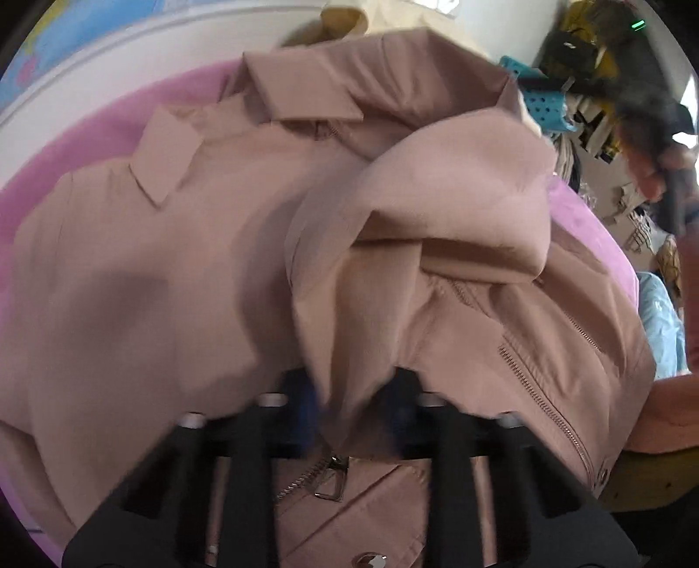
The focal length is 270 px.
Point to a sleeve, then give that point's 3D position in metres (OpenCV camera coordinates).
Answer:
(455, 206), at (0.045, -0.034, 0.106)

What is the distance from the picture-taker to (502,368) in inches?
5.81

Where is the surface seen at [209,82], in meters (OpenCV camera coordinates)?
(-0.163, -0.235, 0.216)

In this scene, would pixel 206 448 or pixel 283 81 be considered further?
pixel 283 81

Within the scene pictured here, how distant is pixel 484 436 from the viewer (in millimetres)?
65

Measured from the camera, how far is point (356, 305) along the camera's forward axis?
0.110 meters

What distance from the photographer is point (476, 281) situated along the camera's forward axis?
17.4 cm

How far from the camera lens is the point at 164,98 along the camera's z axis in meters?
0.190

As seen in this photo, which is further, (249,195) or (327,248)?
(249,195)

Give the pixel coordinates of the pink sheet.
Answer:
[70, 140]

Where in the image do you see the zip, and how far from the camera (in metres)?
(535, 391), 0.141 metres

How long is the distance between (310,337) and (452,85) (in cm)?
24.0

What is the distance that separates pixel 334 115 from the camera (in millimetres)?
196

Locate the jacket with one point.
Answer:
(144,279)

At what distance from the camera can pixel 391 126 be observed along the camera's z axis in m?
0.208

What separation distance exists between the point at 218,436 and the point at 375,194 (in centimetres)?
9.9

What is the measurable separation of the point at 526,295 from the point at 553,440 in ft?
0.365

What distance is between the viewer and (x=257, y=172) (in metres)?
0.183

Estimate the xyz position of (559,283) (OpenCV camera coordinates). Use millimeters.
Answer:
(175, -1, 177)

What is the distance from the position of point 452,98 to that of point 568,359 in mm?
239

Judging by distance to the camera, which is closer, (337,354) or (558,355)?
(337,354)
